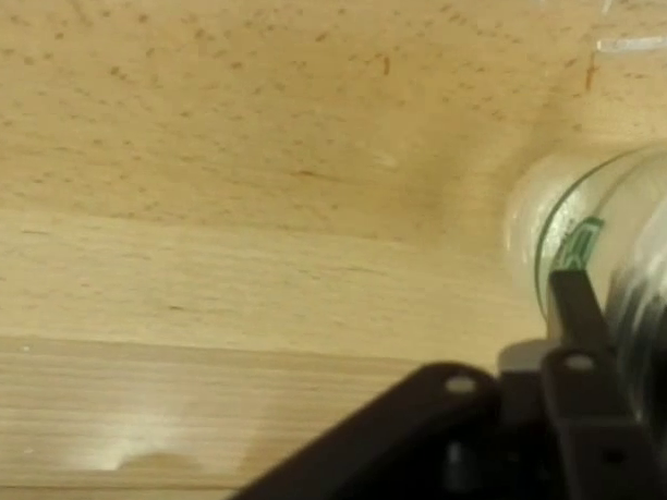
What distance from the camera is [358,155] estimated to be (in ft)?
0.866

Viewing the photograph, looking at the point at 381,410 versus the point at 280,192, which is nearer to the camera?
the point at 381,410

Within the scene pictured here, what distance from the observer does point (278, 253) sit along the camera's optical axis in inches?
10.76

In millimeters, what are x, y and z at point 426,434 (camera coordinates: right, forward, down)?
(12, 105, 25)

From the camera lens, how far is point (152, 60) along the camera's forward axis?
0.847 feet

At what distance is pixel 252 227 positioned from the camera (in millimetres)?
271

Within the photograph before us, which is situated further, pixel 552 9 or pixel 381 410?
pixel 552 9

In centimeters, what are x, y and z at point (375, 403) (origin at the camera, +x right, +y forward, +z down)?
(0.6, 11.4, 2.2)

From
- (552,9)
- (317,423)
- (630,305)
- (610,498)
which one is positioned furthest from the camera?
(317,423)

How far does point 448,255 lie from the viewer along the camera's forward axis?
0.887 ft

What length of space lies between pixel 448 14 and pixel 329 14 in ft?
0.120

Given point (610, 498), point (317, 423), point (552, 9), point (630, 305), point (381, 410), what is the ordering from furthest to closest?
1. point (317, 423)
2. point (552, 9)
3. point (630, 305)
4. point (381, 410)
5. point (610, 498)

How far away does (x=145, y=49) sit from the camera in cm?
25.7

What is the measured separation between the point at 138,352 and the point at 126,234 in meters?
0.041

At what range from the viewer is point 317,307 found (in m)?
0.278

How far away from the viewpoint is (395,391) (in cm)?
11.7

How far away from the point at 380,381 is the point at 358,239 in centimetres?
5.3

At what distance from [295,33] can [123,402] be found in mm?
137

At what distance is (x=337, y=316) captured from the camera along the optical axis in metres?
0.278

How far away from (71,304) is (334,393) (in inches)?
3.57

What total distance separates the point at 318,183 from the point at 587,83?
9.4cm

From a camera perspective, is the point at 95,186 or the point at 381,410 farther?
the point at 95,186

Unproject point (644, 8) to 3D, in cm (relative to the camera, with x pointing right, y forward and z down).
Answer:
(10.0, 25.0, -7.8)
